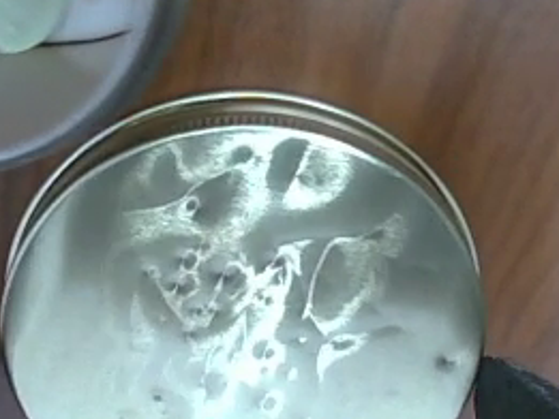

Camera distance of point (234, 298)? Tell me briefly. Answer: Close to 0.128 m.
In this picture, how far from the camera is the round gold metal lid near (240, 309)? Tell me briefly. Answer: Maybe 0.129 m.
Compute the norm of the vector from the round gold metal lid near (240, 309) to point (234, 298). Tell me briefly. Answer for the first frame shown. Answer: Close to 0.002 m.
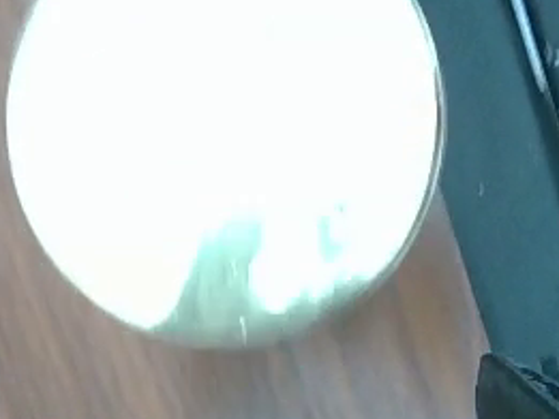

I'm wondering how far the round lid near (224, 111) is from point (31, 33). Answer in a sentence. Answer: That's roughly 0.042 m.
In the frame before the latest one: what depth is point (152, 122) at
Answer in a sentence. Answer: I'd estimate 0.125 m.
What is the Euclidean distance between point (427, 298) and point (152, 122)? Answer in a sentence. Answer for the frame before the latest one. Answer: They're about 0.050 m apart.
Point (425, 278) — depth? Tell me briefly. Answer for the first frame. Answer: 0.129 m, roughly.
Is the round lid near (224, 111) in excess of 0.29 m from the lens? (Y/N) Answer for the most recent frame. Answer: N
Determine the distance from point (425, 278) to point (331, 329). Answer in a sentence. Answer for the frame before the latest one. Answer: They're about 0.017 m apart.
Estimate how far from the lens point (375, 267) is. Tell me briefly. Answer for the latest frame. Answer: Around 0.150 m.
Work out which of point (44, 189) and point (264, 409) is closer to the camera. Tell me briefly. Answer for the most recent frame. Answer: Looks like point (44, 189).
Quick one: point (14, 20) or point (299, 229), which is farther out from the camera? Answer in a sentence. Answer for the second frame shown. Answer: That's point (14, 20).
